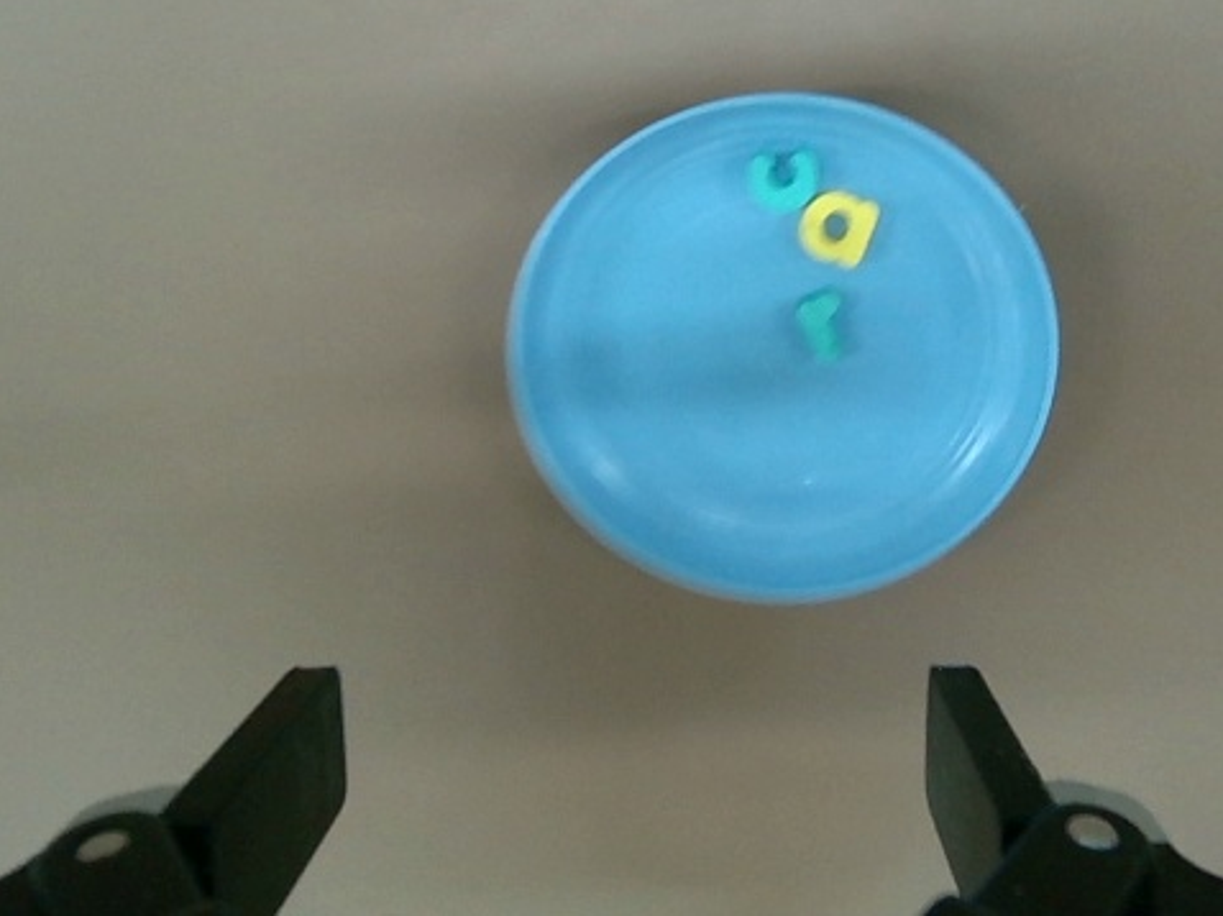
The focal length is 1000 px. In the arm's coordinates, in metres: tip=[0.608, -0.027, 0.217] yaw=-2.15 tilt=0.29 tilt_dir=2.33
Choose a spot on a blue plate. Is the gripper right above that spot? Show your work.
Blue plate: at (666, 405)
Spot straight below the gripper: (712, 267)
Error right in the picture ≈ -0.019 m
Error up in the picture ≈ -0.055 m
Picture right, in the arm's axes = (cos(yaw), sin(yaw)) = (cos(-2.15), sin(-2.15)) = (-0.547, -0.837)
Picture up, in the arm's axes = (-sin(yaw), cos(yaw)) = (0.837, -0.547)
Move = error right * picture right + error up * picture up = -0.019 * (-0.547, -0.837) + (-0.055) * (0.837, -0.547) = (-0.036, 0.046) m
Target = tip + move = (0.608, -0.027) + (-0.036, 0.046) = (0.572, 0.019) m
Distance to move = sqrt((-0.036)^2 + 0.046^2) = 0.058 m
Lined up (within 0.02 m)? 0.058 >= 0.02, so no
